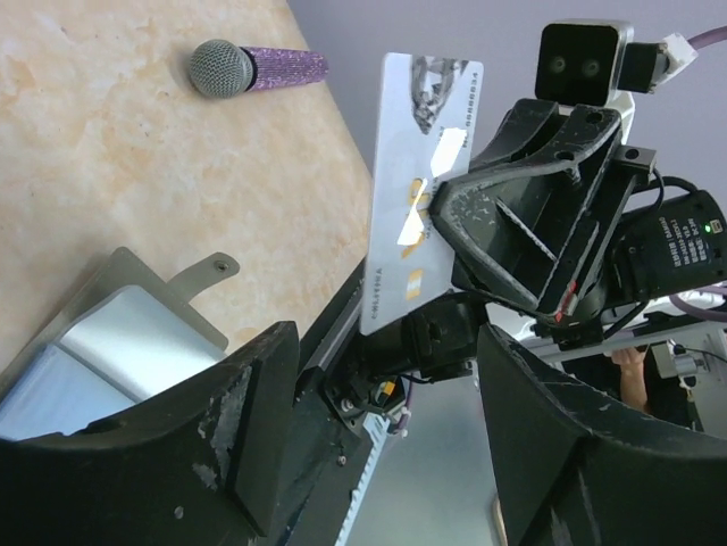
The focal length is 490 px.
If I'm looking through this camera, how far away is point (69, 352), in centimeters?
28.2 cm
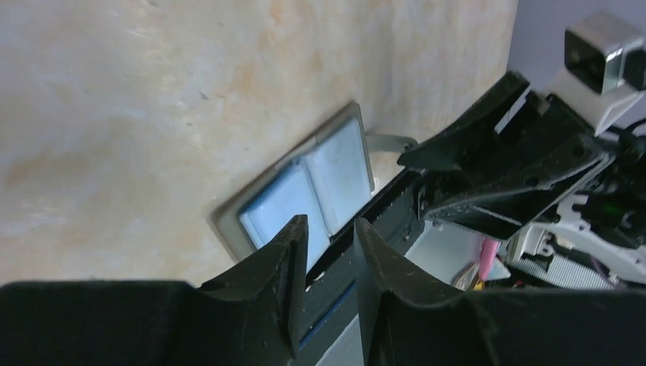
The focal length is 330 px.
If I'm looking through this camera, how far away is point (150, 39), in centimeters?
15.8 cm
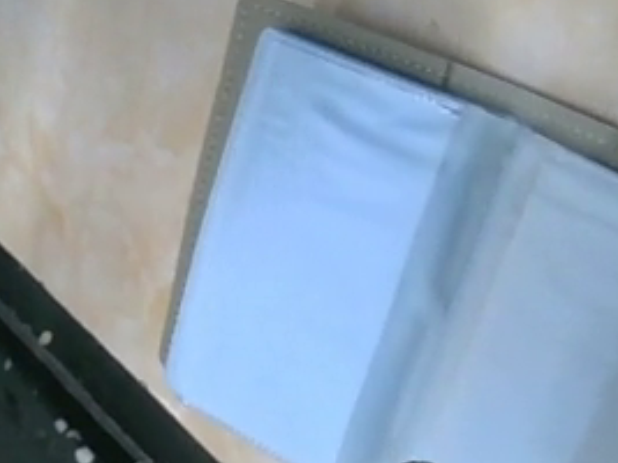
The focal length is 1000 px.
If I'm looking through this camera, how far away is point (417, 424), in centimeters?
21.5 cm
